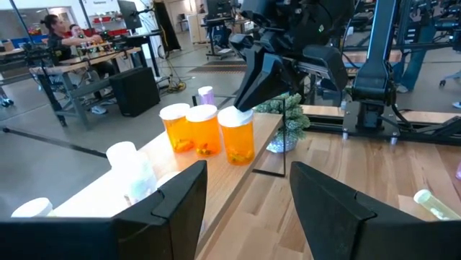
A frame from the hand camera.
To bring the tool in line with the orange medicine bottle at (173,113), nudge it left.
Along the gripper's pointing direction, the orange medicine bottle at (173,113) lies ahead of the fingertips by 0.233 meters.
The gap from the gripper tips to the white cap at (233,118) is around 0.189 meters.
